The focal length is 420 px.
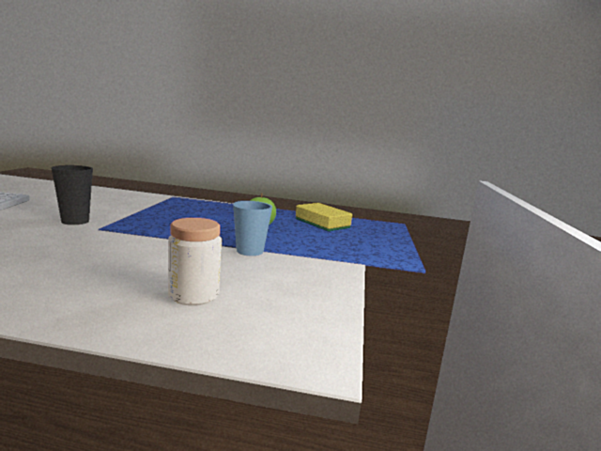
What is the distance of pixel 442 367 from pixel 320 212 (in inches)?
21.81

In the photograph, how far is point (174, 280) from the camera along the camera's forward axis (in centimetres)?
51.4

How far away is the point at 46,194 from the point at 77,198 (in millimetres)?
301

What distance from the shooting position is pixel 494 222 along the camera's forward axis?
2.763 feet

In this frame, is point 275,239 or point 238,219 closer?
point 238,219

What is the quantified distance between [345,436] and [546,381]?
113.8cm

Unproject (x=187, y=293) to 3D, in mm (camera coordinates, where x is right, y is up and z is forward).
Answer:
(-139, -84, 513)

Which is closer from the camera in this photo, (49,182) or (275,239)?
(275,239)

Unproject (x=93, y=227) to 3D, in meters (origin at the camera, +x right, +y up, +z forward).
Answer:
(-0.392, -0.004, 0.789)

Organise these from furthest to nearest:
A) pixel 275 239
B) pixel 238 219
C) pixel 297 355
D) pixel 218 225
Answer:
1. pixel 275 239
2. pixel 238 219
3. pixel 218 225
4. pixel 297 355

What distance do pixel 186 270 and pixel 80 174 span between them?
404 mm

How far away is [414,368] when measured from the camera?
1.988 metres

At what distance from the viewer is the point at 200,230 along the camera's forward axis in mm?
499

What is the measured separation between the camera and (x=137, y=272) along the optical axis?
0.607m

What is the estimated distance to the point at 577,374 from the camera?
486mm

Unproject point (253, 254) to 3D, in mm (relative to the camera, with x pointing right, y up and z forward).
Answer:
(-81, -49, 709)

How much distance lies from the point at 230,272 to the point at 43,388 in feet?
4.749

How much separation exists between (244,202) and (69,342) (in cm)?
37.3

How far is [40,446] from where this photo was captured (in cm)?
136.4

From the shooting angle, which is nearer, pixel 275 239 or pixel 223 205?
pixel 275 239

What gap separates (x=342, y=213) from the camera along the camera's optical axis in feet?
3.042

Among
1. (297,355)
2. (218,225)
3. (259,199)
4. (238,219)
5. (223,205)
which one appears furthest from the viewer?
(223,205)

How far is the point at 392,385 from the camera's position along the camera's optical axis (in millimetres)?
1846
